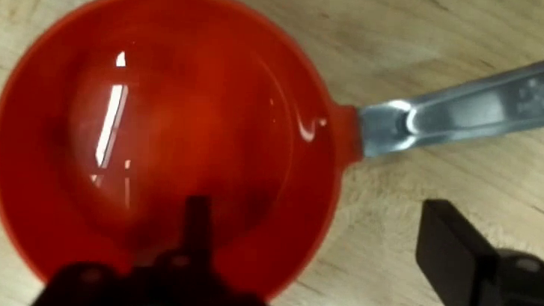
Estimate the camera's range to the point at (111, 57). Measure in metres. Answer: 0.166 m.
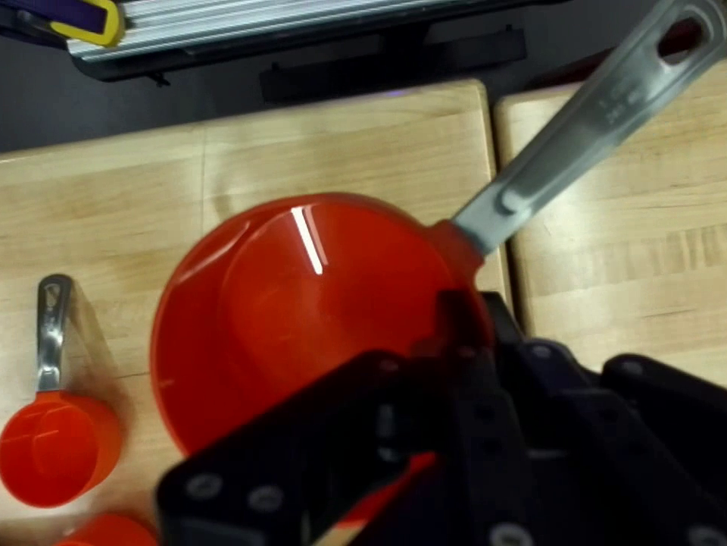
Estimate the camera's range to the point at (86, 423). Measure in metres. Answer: 0.343 m.
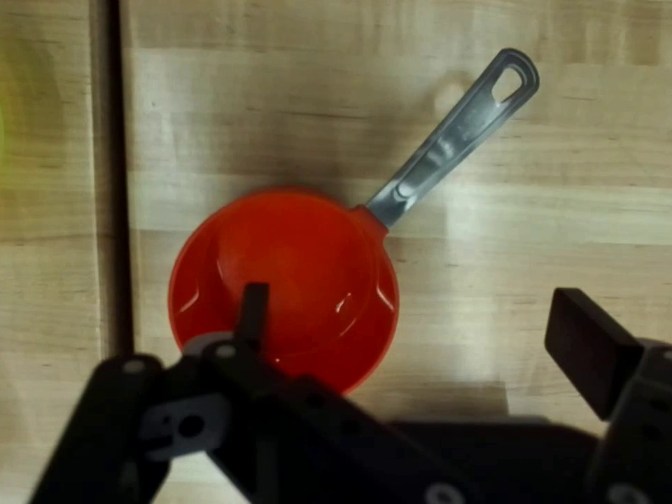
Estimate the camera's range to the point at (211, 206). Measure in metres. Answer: 0.234 m.
